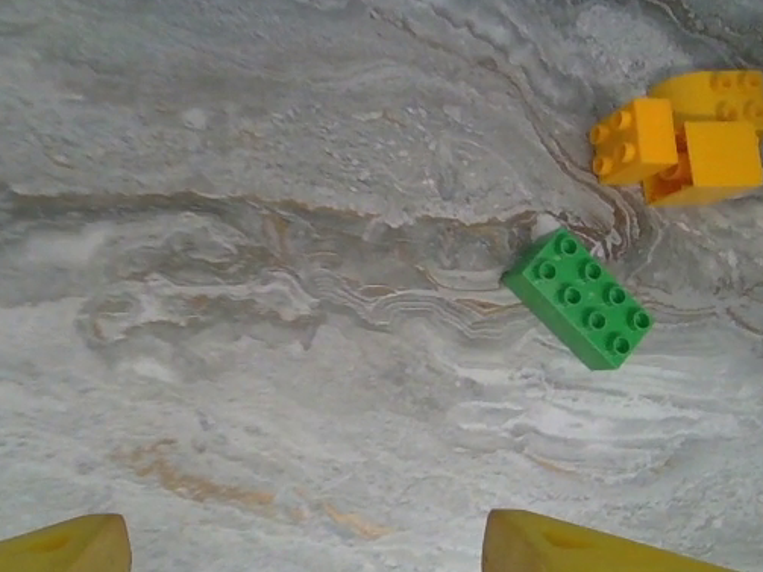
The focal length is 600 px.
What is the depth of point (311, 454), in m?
0.263
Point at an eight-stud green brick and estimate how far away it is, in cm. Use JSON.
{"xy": [558, 281], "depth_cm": 27.1}
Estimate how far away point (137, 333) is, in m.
0.258
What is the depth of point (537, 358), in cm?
28.5
